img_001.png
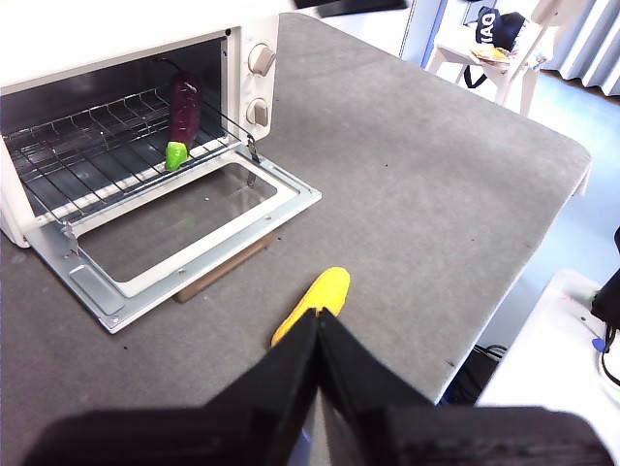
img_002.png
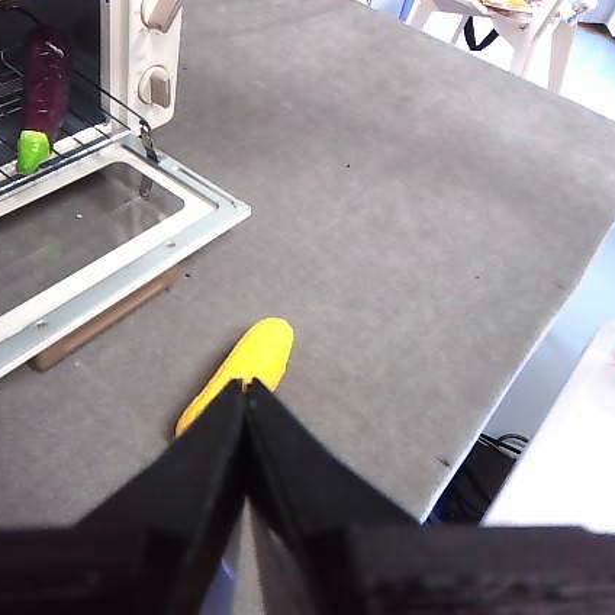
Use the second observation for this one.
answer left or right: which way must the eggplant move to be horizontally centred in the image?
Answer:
Right
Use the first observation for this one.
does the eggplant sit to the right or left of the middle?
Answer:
Left
